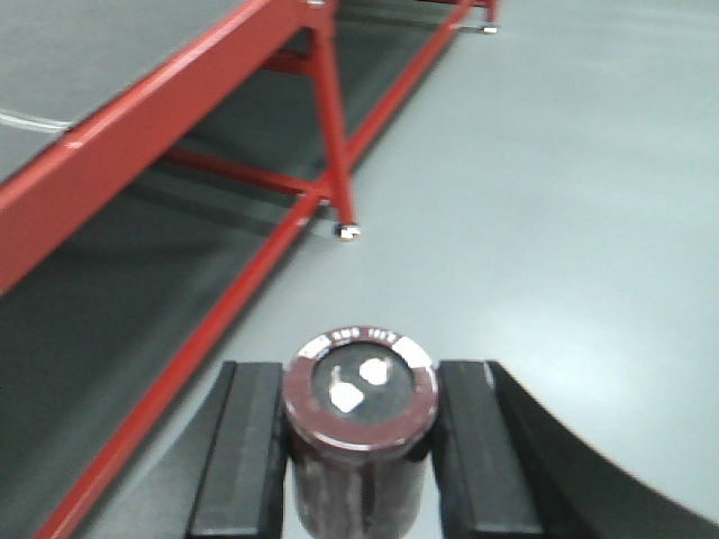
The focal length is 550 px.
(1) Quick check: how far is the dark cylinder located at [360, 395] from the point at [712, 54] (metres)? No need to be exact. Number only.
Solution: 2.5
(2) What is the depth value of the dark cylinder located at [360, 395] (metres)? No need to be exact. Number only.
Solution: 0.1
(3) I want to know how far the point at [635, 301] is from the camera. (Unit: metres) No need to be exact. Number only.
Solution: 1.4
(4) What's the range from the camera to the point at [712, 54] (metres)? No need to be exact. Number only.
Solution: 2.1
(5) Camera distance of the point at [121, 345] (metres)? No need to be exact. Number only.
Solution: 1.4
(6) between the point at [351, 462] and the point at [154, 252] which is further from camera
Solution: point at [154, 252]
(7) Give me the depth of the point at [167, 272]. (Unit: metres) No need to be exact. Number only.
Solution: 1.5
